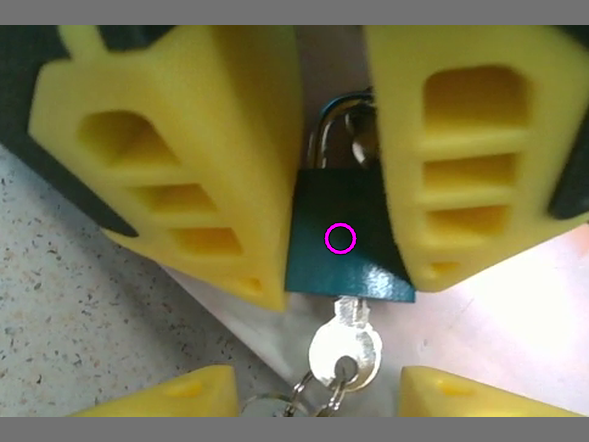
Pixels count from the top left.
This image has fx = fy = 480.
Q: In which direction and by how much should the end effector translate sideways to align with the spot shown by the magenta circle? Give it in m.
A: right 0.004
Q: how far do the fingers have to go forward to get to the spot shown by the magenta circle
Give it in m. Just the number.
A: 0.006
